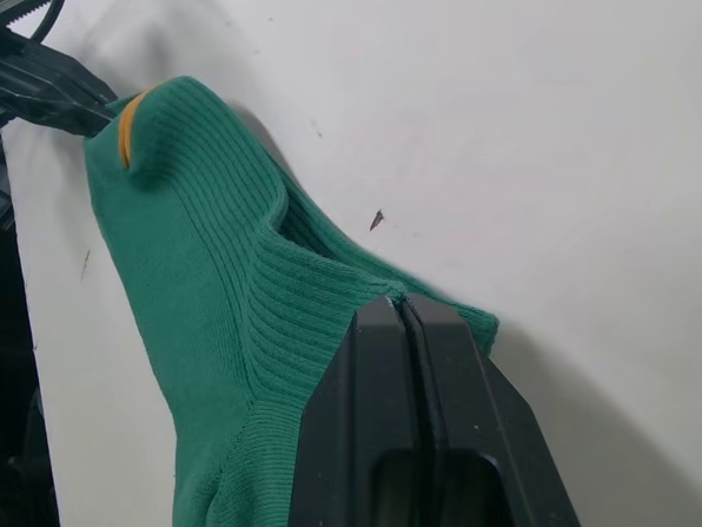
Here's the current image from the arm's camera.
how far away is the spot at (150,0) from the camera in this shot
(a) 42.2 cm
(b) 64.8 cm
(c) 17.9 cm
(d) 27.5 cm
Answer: d
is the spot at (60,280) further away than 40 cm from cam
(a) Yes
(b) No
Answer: b
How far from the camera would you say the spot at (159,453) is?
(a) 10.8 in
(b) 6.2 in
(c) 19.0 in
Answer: b
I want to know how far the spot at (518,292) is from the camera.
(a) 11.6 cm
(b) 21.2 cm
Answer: a
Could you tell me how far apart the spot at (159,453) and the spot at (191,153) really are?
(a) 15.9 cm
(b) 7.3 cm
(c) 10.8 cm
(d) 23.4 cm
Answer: c
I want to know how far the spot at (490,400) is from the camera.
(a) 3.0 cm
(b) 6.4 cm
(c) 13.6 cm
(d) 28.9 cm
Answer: b
